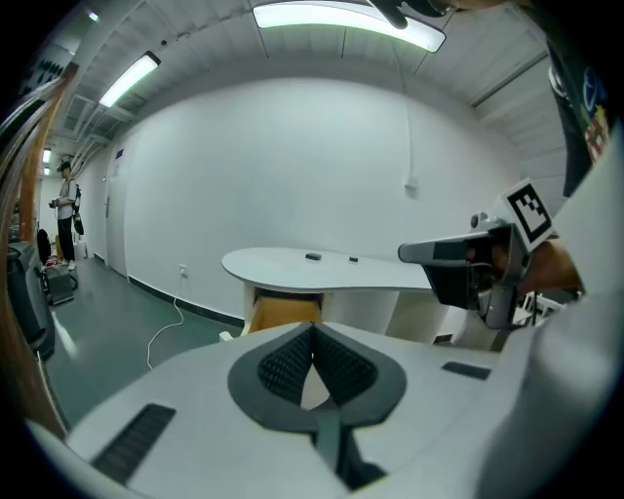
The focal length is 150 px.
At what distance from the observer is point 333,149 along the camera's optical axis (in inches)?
35.42

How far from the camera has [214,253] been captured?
1.05m

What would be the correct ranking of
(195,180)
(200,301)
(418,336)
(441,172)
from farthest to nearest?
(200,301), (195,180), (441,172), (418,336)

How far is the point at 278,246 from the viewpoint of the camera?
3.325 ft

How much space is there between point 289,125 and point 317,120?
0.692 feet

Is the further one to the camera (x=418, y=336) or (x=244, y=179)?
(x=244, y=179)

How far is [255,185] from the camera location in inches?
37.96

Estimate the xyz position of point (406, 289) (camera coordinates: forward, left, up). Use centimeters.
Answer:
(45.7, -33.1, -14.3)

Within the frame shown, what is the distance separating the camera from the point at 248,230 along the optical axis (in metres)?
1.01

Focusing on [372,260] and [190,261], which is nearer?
[372,260]

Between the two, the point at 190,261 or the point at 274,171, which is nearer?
the point at 274,171

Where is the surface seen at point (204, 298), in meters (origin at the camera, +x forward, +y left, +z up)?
(1.117, 0.976, -0.447)

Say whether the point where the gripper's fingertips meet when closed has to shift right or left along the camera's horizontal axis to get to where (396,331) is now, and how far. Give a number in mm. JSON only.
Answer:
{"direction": "right", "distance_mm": 478}

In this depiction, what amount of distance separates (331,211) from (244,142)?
2.812 feet

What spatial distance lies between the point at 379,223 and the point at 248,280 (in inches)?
35.44

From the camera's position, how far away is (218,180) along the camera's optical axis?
0.97m

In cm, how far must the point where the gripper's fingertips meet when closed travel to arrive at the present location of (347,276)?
41.6

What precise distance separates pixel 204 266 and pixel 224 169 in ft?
2.66

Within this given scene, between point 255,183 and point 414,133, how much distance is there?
1.29 m

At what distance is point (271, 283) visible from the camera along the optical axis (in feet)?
1.19

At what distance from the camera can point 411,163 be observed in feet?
2.85

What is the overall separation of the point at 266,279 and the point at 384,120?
4.404 ft

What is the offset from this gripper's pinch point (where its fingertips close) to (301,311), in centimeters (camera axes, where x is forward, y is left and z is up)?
(42.6, 4.8, -18.5)

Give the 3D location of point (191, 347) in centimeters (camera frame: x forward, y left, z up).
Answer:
(77.3, 88.3, -72.0)

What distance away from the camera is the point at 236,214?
1001 millimetres

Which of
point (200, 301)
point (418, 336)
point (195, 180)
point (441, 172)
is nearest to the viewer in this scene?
point (418, 336)

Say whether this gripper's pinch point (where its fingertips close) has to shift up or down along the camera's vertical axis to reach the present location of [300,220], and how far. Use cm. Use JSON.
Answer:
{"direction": "up", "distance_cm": 24.9}
